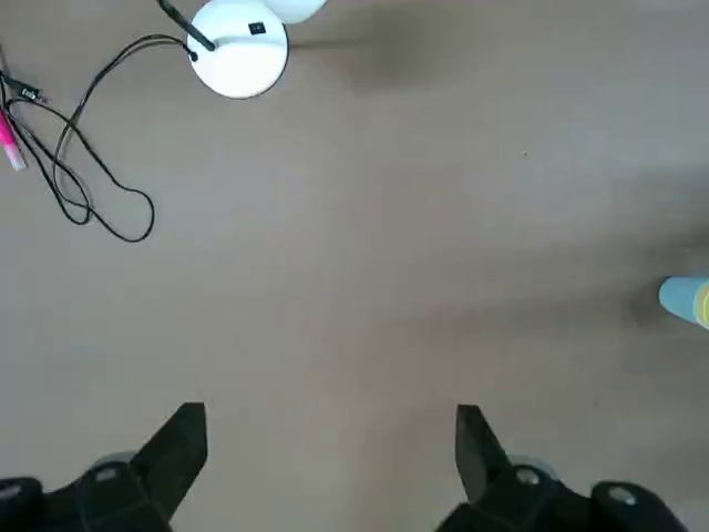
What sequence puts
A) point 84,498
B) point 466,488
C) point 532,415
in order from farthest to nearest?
point 532,415 > point 466,488 > point 84,498

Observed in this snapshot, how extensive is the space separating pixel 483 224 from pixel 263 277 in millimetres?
336

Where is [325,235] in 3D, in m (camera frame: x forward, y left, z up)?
(0.636, 0.046, 0.054)

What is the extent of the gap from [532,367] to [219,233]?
1.689ft

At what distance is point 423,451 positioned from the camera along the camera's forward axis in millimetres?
675

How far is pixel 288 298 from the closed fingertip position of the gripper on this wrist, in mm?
500

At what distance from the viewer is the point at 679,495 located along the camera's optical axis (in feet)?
2.232

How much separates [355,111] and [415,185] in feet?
0.451

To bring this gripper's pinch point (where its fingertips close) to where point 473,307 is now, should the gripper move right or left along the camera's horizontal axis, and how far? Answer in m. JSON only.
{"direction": "right", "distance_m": 0.185}

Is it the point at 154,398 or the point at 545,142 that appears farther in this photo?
the point at 154,398

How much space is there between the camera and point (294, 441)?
26.57 inches

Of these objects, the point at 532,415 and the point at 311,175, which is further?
the point at 532,415

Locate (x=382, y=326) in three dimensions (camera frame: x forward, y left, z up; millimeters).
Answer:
(652, -40, -82)

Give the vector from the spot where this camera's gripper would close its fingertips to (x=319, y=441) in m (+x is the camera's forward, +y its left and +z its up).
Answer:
(0.518, 0.050, -0.216)

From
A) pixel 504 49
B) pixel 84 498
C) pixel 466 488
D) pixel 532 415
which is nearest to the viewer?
pixel 84 498

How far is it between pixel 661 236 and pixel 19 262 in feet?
3.162

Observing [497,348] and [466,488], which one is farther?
[497,348]

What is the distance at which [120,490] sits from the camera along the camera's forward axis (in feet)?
0.299

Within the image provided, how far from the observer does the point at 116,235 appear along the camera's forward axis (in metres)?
0.638

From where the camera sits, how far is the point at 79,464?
68.2 centimetres

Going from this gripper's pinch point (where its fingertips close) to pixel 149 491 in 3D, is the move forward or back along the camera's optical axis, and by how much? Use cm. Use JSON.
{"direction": "back", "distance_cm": 5.1}

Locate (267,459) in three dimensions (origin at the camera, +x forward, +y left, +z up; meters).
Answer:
(0.679, 0.141, -0.297)

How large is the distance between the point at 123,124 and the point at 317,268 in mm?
350

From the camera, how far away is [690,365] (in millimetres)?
656

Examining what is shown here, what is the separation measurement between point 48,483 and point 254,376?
38.4 centimetres

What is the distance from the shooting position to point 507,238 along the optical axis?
635 millimetres

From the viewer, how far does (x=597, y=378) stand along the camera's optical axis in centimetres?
65.9
